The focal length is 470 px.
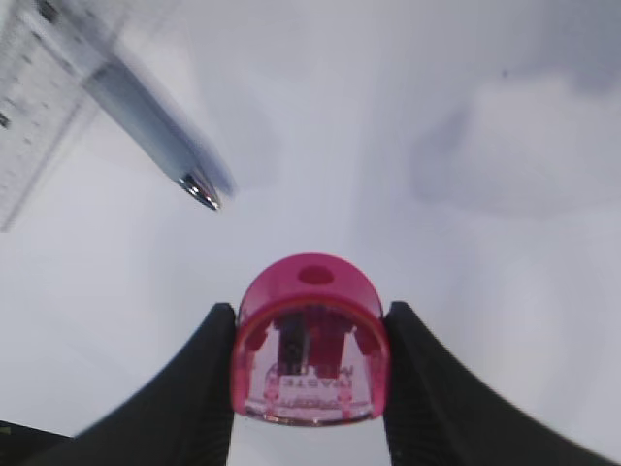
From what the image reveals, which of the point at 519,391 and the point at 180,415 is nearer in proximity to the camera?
the point at 180,415

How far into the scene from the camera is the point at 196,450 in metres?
0.072

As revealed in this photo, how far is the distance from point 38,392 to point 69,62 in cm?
19.7

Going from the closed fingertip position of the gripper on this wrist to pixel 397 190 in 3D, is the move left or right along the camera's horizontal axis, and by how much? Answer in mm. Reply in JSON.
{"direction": "right", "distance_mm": 30}

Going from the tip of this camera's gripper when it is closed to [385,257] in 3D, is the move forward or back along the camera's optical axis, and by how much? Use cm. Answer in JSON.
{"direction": "forward", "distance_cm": 5.3}

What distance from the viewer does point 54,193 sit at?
0.616ft

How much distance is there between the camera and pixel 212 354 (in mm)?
91

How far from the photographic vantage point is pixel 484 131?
0.472ft

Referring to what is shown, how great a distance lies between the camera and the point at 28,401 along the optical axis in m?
0.268

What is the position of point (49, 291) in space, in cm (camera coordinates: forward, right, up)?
(21.8, -12.0, -3.5)

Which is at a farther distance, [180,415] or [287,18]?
[287,18]

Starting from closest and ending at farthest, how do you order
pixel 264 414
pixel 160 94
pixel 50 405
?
1. pixel 264 414
2. pixel 160 94
3. pixel 50 405

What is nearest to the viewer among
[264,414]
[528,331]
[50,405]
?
[264,414]

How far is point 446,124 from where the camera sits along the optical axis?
14.5 cm

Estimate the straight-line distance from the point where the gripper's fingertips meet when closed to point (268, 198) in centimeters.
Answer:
6.1

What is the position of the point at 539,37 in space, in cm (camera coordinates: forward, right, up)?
(12.8, 6.1, 4.7)

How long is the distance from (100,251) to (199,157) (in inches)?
2.68

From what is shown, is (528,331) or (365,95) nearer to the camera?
(365,95)

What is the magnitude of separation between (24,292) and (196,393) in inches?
7.23

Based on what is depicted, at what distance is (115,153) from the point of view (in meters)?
0.173

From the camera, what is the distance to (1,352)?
250 millimetres

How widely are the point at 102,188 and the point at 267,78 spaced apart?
8.1 centimetres

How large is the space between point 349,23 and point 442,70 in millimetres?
30

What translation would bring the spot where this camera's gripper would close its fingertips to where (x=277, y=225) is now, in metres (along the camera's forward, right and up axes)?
(0.056, -0.012, 0.021)

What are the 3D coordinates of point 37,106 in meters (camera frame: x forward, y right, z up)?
(0.166, -0.095, 0.037)

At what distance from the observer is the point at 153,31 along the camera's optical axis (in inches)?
5.80

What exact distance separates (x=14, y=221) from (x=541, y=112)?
0.662 ft
